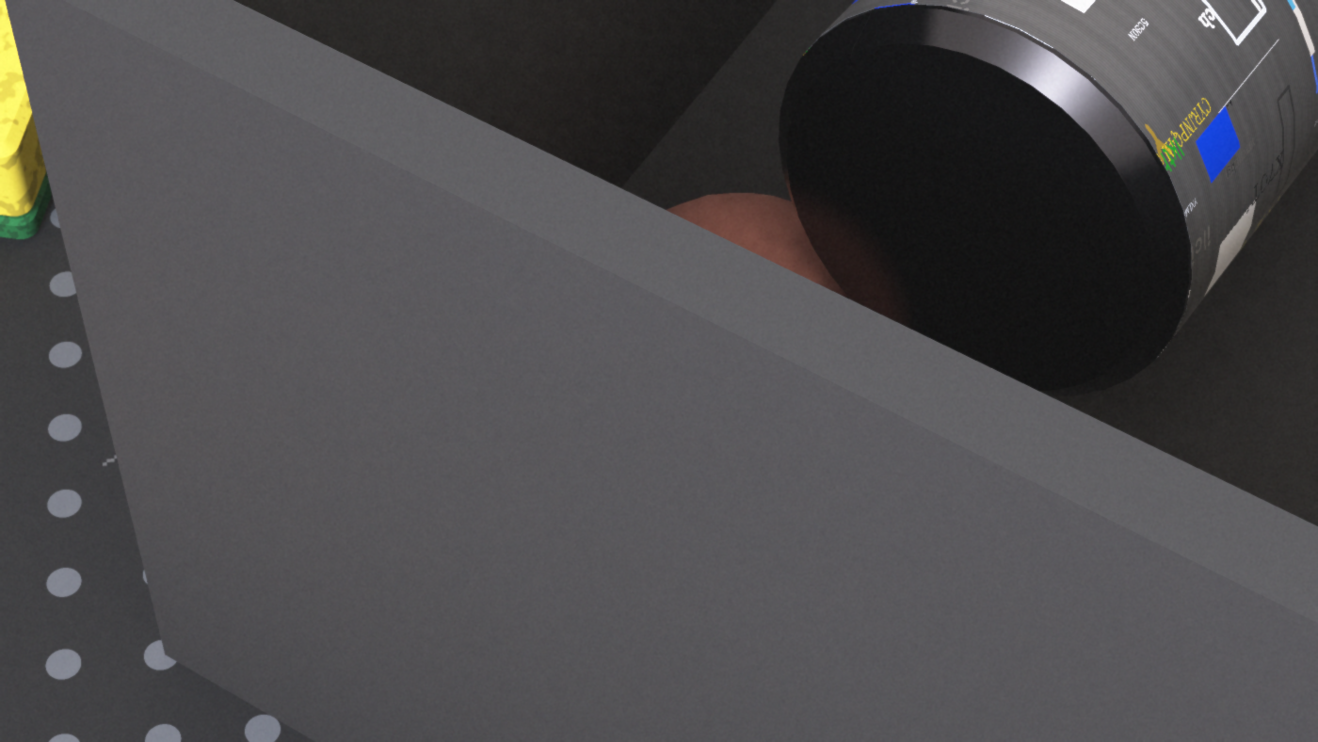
1. How far off is pixel 146,217 from whoever took this picture (centimetres)?
39.8 centimetres.
2. How far off is pixel 304,153 from whoever took this picture (centimetres)?
36.3 centimetres.
3. How far off is pixel 860,52 from whoever took this picture (centimetres)?
45.0 centimetres.
4. How far off is pixel 680,130 from whoever took this picture (centimetres)?
57.9 centimetres.
5. How far off is pixel 957,548 from whoever took this picture (centimetres)?
34.4 centimetres.
6. How far off is pixel 644,585 from whoever took this picture (centimetres)?
39.4 centimetres.
